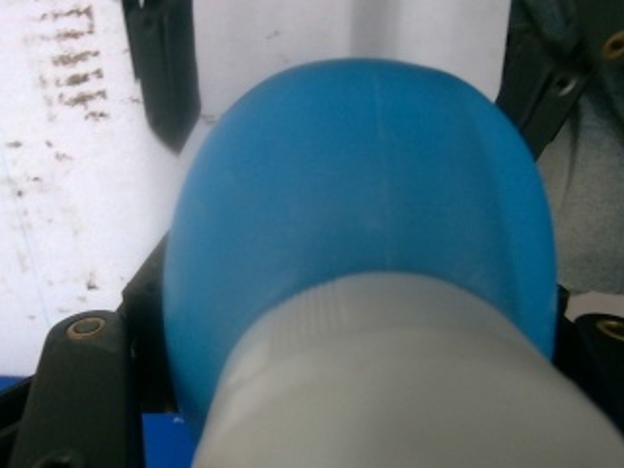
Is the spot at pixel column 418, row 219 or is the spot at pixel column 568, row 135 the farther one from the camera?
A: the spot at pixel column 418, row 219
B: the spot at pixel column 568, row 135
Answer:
B
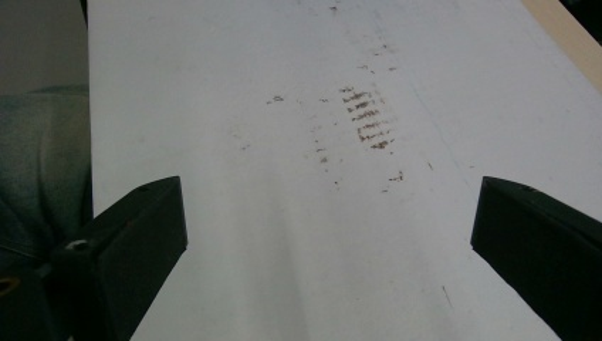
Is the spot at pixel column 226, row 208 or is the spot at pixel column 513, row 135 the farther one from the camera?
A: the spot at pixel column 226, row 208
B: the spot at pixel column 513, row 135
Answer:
B
